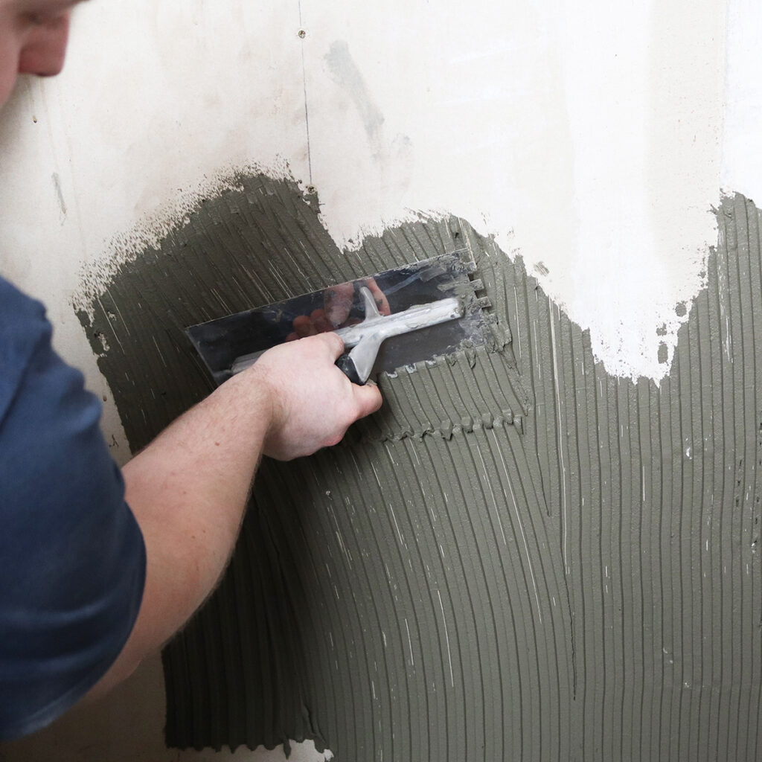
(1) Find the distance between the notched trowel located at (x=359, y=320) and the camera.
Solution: 1017 millimetres
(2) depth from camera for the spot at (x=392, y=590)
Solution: 1097 millimetres
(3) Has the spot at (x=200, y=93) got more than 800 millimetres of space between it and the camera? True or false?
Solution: True
